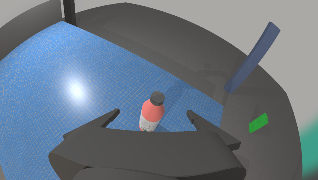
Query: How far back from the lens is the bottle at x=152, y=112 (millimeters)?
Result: 252 mm
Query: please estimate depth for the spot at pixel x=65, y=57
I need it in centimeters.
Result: 47.5 cm
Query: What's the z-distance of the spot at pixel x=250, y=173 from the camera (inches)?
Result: 31.0 in
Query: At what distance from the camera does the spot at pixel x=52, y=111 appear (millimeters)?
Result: 294 mm
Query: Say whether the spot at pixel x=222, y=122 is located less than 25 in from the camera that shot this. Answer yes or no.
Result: No
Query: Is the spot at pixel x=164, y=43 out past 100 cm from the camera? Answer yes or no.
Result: Yes
